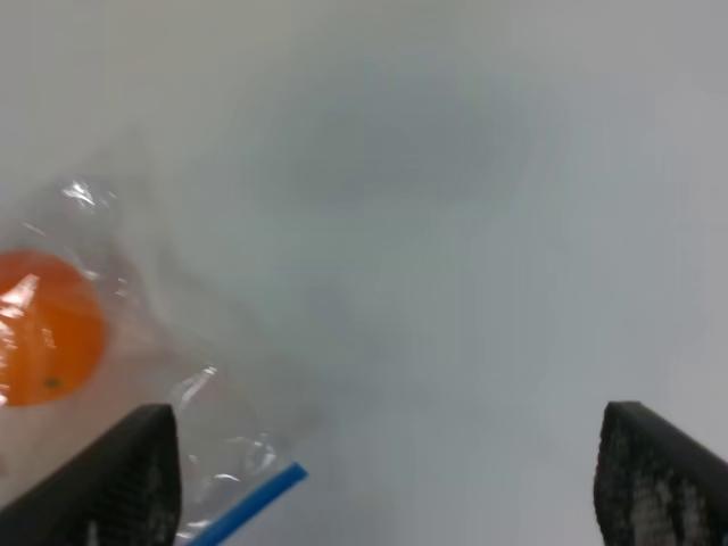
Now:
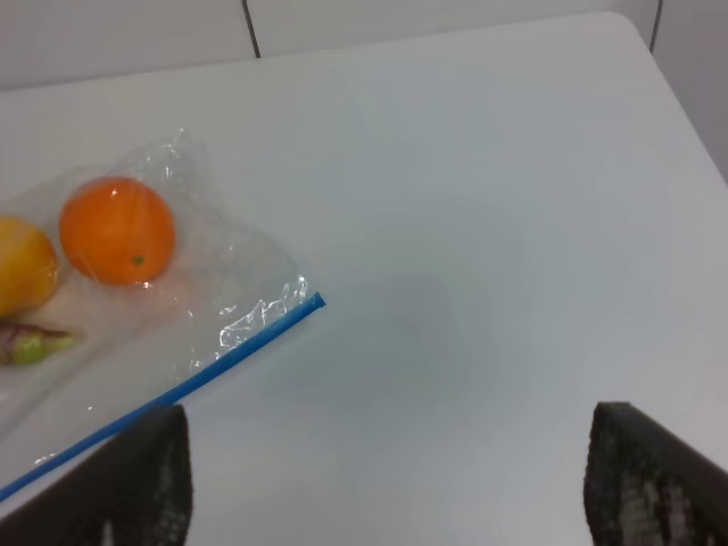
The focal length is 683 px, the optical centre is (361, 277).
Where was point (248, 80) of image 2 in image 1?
[204, 38]
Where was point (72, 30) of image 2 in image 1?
out of view
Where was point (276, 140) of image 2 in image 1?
[245, 160]
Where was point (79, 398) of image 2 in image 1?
out of view
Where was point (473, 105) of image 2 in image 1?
[529, 108]
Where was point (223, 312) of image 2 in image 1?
hidden
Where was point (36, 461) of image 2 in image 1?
out of view
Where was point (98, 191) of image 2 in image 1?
out of view
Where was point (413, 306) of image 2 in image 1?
[433, 494]
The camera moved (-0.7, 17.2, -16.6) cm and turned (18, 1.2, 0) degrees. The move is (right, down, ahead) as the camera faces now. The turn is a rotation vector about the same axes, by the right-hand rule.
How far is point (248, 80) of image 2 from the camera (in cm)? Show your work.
Match in image 1: (204, 38)
Lens distortion: small
With the camera's turn undone = (204, 38) rotated by (-18, -1.2, 0) degrees = (198, 261)
Parallax in y = 261 − 80 = 181 px
Pixels from centre = 261 − 277 = -16 px
Depth = (focal length × move down − pixels from centre × move ahead) ÷ parallax = (683 × 17.2 − (-16) × (-16.6)) ÷ 181 = (11747.6 − 265.6) ÷ 181 = 11482 ÷ 181 = 63.4 cm
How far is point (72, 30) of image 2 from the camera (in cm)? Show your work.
Match in image 1: out of view, so can't triangulate
Estimated depth ≈ 62.9 cm
